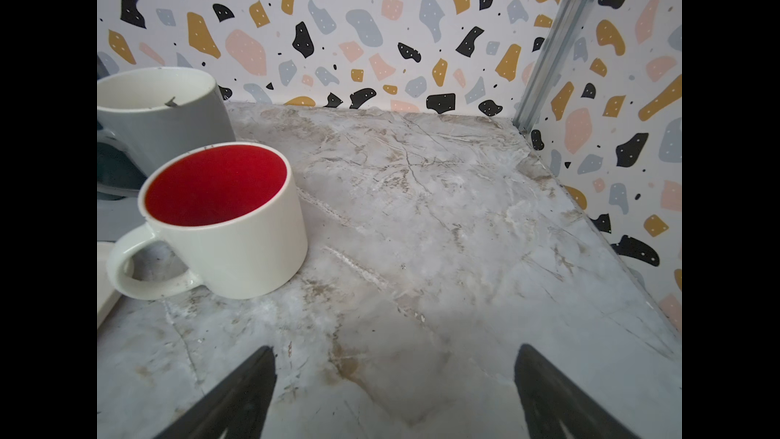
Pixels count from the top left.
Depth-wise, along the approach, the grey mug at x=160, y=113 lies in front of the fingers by 123 mm.
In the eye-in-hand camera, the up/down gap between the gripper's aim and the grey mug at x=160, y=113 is 70 mm up.
